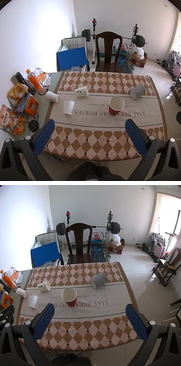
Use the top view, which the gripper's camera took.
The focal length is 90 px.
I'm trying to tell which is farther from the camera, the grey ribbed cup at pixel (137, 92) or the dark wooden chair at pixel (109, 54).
I think the dark wooden chair.
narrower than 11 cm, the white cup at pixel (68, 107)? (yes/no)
Yes.
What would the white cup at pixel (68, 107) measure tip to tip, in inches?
It comes to about 3.7 in.
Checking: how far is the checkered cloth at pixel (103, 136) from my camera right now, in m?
Roughly 0.449 m.
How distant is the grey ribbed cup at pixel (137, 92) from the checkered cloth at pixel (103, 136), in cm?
About 37.0 cm.
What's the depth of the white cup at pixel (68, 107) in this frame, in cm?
Depth: 50.6 cm.
